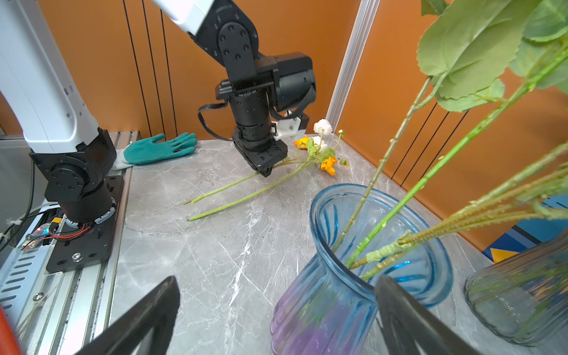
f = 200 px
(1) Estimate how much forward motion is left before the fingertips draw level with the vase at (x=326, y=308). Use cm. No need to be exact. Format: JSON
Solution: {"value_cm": 4}
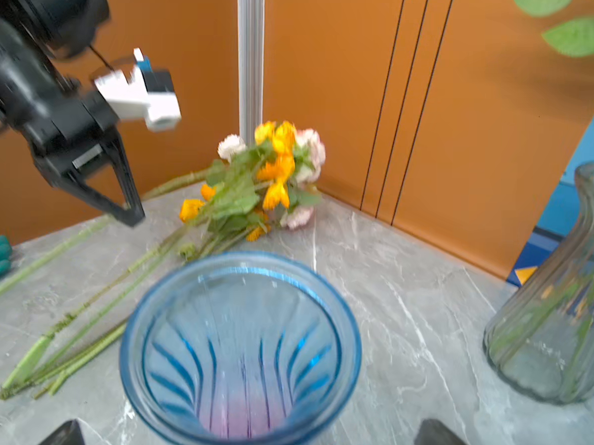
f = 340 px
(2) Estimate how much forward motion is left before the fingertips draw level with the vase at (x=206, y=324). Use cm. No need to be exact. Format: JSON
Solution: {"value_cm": 8}
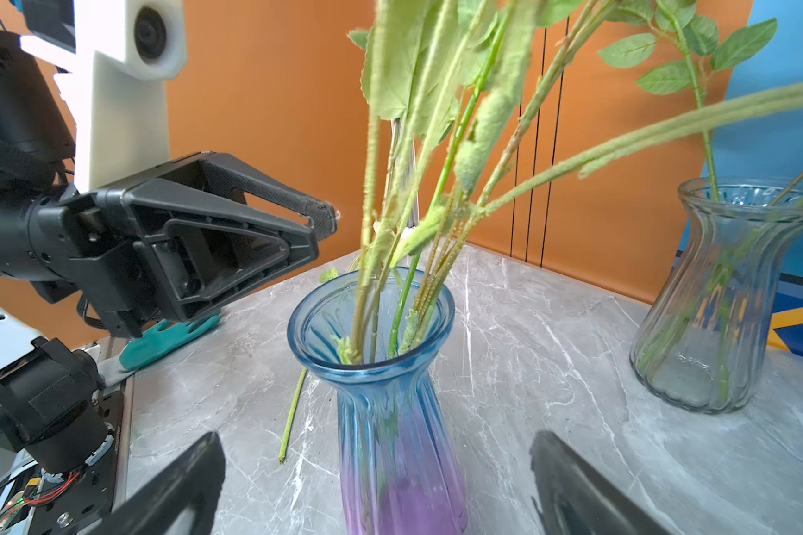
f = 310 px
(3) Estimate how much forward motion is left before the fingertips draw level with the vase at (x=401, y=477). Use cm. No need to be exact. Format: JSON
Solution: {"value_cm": 6}
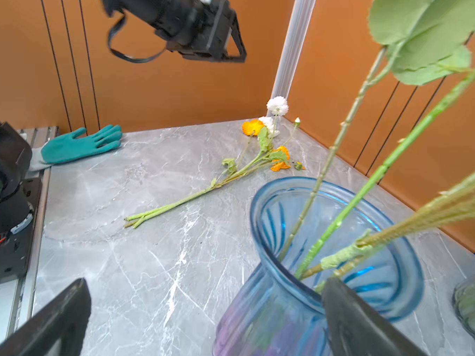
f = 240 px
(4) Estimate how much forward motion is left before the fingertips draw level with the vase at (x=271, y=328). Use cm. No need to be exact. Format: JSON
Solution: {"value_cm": 4}
